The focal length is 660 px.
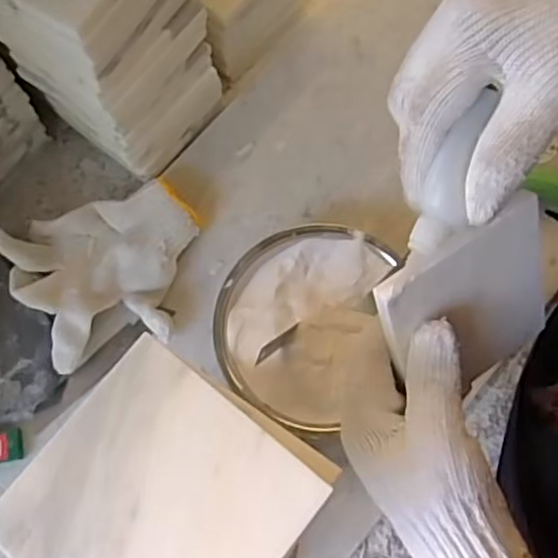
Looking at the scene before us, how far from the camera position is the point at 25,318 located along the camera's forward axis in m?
0.521

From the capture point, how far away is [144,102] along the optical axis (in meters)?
0.461

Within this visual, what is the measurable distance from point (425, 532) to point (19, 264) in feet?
1.142

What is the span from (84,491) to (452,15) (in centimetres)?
25.5

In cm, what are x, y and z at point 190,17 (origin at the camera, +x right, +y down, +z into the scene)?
(-6.0, -17.8, 44.2)

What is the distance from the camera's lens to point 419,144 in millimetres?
308

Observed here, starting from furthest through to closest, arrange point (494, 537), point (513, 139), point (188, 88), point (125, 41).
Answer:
point (188, 88), point (125, 41), point (494, 537), point (513, 139)

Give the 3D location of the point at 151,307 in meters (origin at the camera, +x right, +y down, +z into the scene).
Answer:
(-0.098, 0.022, 0.505)

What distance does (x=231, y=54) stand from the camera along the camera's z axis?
1.841 ft

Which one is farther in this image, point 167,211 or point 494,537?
point 167,211

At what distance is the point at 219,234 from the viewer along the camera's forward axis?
0.533m

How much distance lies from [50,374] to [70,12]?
270 mm

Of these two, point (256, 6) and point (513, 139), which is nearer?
point (513, 139)

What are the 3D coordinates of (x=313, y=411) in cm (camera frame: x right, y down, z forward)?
(2.4, 9.2, 46.2)

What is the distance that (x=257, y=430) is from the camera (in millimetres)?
267

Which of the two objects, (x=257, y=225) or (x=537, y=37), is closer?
(x=537, y=37)

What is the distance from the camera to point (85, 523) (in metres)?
0.259

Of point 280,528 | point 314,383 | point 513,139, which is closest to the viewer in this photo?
point 280,528

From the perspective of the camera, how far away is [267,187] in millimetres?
548

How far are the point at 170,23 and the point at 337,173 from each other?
18.8 cm

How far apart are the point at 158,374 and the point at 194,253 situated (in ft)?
0.868

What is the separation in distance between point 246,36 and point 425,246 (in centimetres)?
31.4

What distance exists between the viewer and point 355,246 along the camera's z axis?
49.6 centimetres
